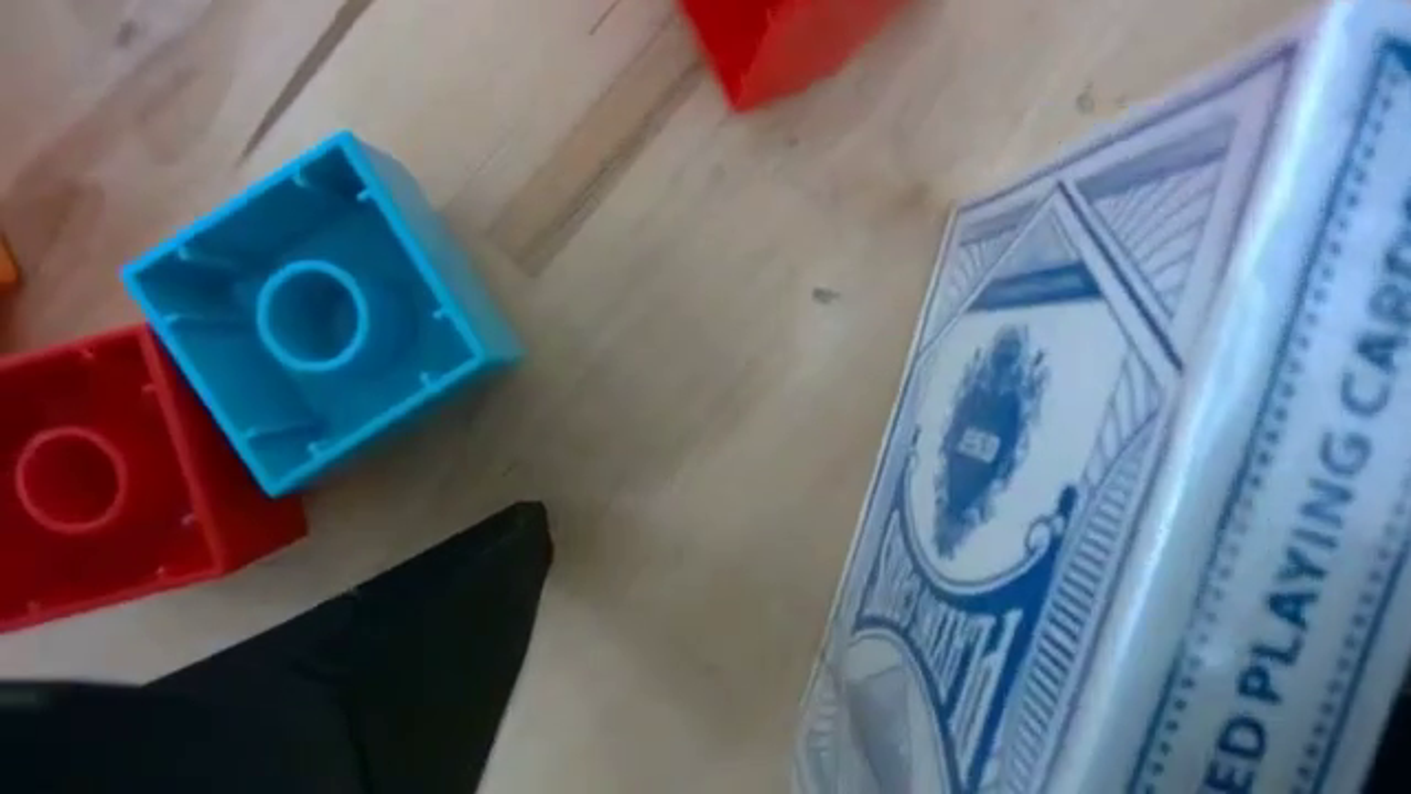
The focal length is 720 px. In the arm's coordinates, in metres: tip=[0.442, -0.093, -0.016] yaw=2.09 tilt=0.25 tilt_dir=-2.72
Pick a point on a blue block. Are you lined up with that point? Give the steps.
Blue block: pixel (320, 331)
Spot straight below the gripper: (777, 528)
Gap right in the picture ≈ -0.059 m
Gap up in the picture ≈ 0.030 m
Picture right, in the arm's axes = (cos(yaw), sin(yaw)) = (cos(2.09), sin(2.09)) = (-0.496, 0.868)
Picture up, in the arm's axes = (-sin(yaw), cos(yaw)) = (-0.868, -0.496)
Move = gap right × picture right + gap up × picture up = -0.059 × (-0.496, 0.868) + 0.030 × (-0.868, -0.496) = (0.003, -0.066) m
New position = tip + move = (0.442, -0.093) + (0.003, -0.066) = (0.445, -0.159) m
Length of the move = √(0.003² + (-0.066)²) = 0.066 m
Lined up (within 0.02 m)? 0.066 ≥ 0.02, so no
